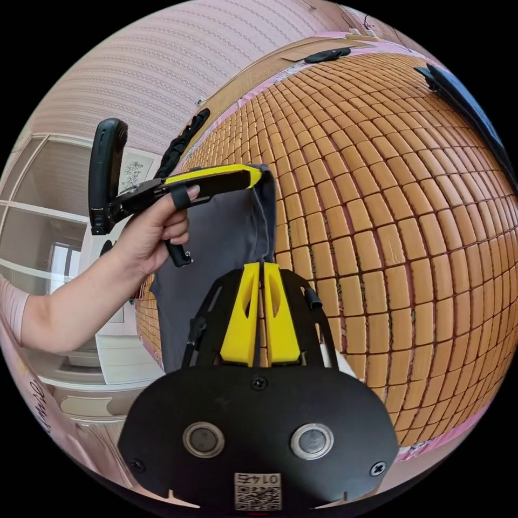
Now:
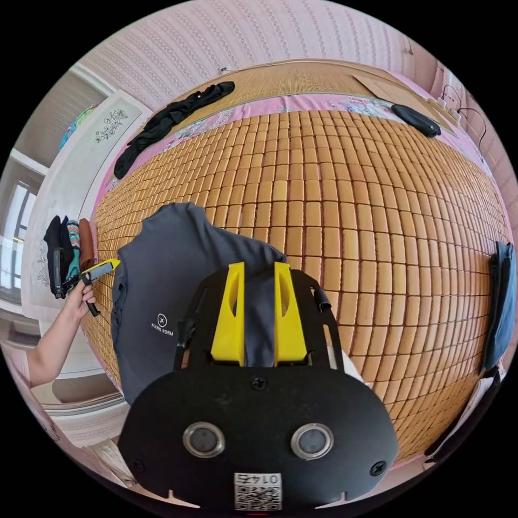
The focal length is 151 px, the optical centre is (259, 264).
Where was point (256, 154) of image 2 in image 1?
[226, 139]
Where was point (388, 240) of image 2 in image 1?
[300, 123]
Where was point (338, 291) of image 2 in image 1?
[273, 162]
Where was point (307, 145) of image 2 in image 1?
[250, 117]
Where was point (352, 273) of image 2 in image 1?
[279, 150]
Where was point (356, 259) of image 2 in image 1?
[280, 143]
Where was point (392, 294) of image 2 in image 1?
[313, 142]
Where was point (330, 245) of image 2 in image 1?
[264, 148]
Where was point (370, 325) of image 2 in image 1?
[303, 165]
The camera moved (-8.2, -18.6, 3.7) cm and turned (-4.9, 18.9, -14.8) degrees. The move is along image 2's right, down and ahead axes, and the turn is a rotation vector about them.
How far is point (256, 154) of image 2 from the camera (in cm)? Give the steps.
In image 1: (226, 139)
Lens distortion: too large to triangulate
Depth ≈ 20.7 cm
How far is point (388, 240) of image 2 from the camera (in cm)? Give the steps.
In image 1: (300, 123)
Lens distortion: too large to triangulate
Depth ≈ 13.1 cm
